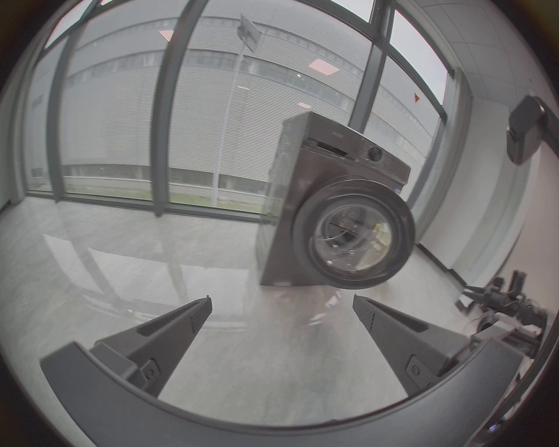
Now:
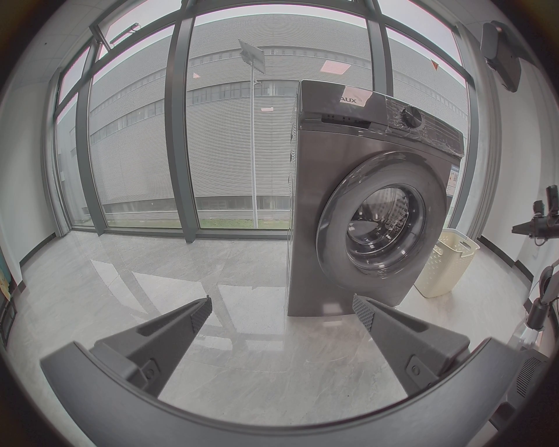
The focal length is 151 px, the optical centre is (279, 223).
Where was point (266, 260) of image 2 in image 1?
[235, 240]
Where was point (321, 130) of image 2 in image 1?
[314, 152]
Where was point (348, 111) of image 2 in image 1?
[335, 143]
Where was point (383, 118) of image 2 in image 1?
[356, 151]
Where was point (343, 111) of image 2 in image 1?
[331, 142]
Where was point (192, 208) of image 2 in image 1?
[164, 180]
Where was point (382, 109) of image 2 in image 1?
[357, 146]
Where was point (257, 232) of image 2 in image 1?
[225, 213]
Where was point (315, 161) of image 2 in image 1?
[304, 172]
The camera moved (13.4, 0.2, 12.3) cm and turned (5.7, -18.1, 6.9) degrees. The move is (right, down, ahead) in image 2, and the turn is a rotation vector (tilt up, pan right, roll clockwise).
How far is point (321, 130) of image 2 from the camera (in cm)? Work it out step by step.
Match in image 1: (314, 152)
Lens distortion: too large to triangulate
Depth ≈ 30.0 cm
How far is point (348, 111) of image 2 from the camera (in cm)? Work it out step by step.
Match in image 1: (335, 143)
Lens distortion: too large to triangulate
Depth ≈ 26.8 cm
